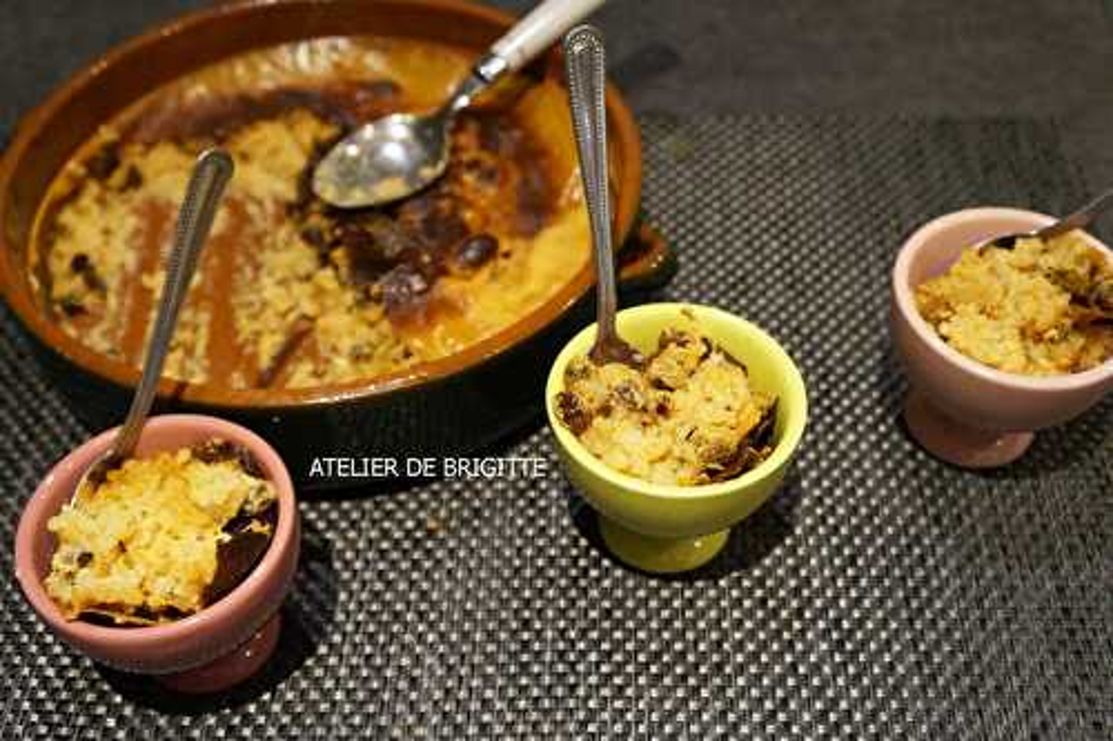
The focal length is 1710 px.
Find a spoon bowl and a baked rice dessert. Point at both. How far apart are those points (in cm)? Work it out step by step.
Spoon bowl: at (383, 161), depth ~ 67.9 cm
Baked rice dessert: at (299, 243), depth ~ 66.0 cm
Offset in the image plane ~ 4.6 cm
Depth offset = 67.9 - 66.0 = 1.9 cm
Total distance = sqrt(offset in the image plane**2 + depth offset**2) = sqrt(4.6**2 + 1.9**2) = 5.0 cm
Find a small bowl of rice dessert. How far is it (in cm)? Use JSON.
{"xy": [165, 552], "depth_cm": 50.8}
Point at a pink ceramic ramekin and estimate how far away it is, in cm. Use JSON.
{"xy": [194, 635], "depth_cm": 49.8}
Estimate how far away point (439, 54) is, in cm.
70.3
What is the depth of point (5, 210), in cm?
61.9
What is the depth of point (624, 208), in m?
0.60
